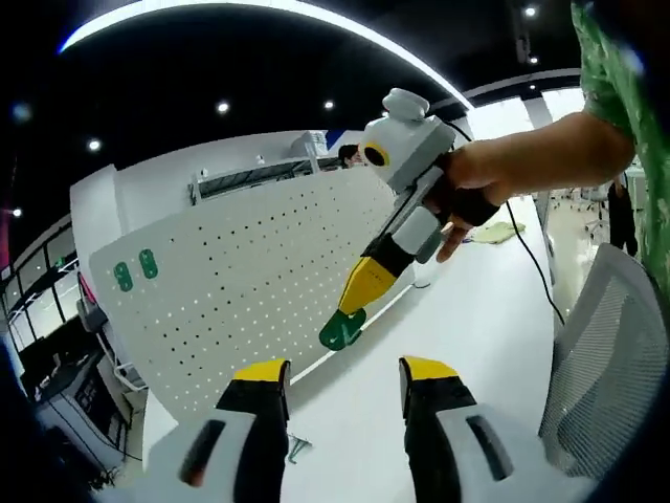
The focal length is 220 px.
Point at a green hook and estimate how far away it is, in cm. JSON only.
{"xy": [341, 329], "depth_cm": 16.9}
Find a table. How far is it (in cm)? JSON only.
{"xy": [482, 304], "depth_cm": 41.1}
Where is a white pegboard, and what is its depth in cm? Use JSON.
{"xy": [241, 283], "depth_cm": 34.1}
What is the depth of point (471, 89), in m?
3.066
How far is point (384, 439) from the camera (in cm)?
21.0
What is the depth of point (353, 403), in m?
0.294
